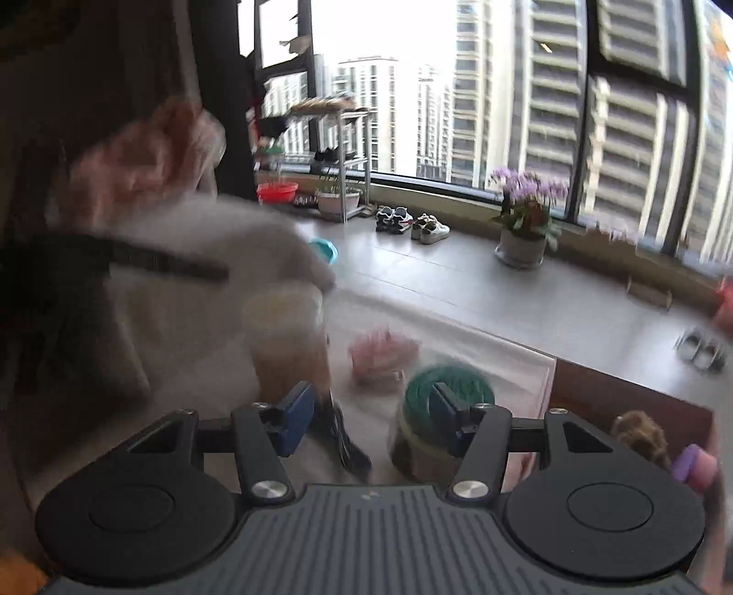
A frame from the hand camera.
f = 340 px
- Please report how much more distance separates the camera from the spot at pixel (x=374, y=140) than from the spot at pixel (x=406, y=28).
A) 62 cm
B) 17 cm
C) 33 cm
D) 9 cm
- A
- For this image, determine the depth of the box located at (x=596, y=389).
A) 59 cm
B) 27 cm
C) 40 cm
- B
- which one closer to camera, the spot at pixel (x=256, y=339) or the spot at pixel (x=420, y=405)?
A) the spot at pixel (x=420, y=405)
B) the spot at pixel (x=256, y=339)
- A
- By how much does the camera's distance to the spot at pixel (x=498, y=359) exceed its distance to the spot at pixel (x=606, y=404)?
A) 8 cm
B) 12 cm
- B
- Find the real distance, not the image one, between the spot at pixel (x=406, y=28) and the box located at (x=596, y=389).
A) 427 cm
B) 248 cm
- B
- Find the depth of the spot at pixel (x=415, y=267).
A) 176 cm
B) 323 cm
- A
